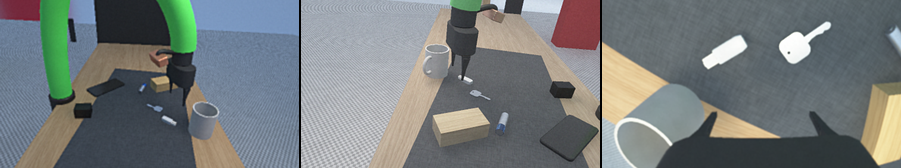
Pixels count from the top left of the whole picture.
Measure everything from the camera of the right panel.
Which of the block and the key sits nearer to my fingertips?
key
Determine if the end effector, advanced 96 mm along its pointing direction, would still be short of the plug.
no
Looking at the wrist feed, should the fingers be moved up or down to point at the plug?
up
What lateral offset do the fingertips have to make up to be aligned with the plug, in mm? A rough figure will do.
37 left
